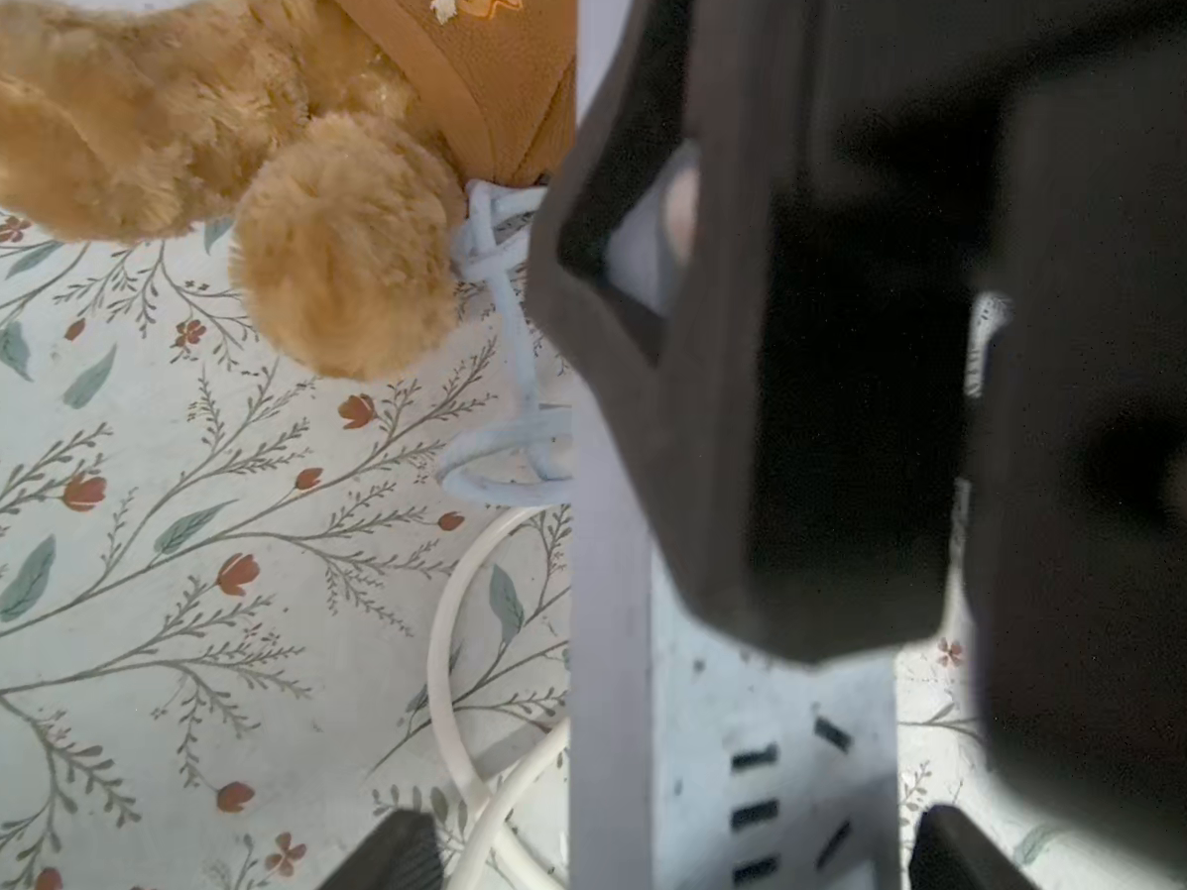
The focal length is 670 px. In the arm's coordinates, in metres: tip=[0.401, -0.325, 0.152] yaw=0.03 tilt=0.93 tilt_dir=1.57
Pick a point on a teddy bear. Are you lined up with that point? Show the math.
Teddy bear: at (357, 18)
Where the gripper would land if lowered vertically: (691, 842)
Offset right in the picture: about -0.121 m
Offset up in the picture: about 0.256 m
Picture right, in the arm's axes = (cos(yaw), sin(yaw)) = (cos(0.03), sin(0.03)) = (1.000, 0.030)
Picture up, in the arm's axes = (-sin(yaw), cos(yaw)) = (-0.030, 1.000)
Move = offset right * picture right + offset up * picture up = -0.121 * (1.000, 0.030) + 0.256 * (-0.030, 1.000) = (-0.129, 0.252) m
New position = tip + move = (0.401, -0.325) + (-0.129, 0.252) = (0.272, -0.073) m
Length of the move = sqrt((-0.129)^2 + 0.252^2) = 0.283 m
Lined up (within 0.02 m)? 0.283 >= 0.02, so no
